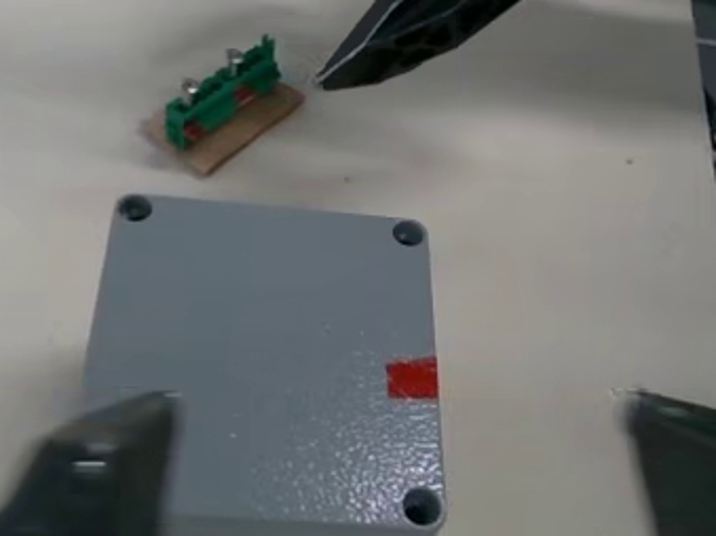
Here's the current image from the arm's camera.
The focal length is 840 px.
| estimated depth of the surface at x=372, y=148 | 29.1 centimetres. |
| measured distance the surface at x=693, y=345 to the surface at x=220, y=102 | 16.8 centimetres. |
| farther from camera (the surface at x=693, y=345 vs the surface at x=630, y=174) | The surface at x=630, y=174. |
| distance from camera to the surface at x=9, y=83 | 28.5 centimetres. |
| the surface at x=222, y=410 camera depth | 16.0 centimetres. |
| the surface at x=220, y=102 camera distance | 27.2 centimetres. |
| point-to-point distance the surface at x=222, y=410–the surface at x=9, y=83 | 17.9 centimetres. |
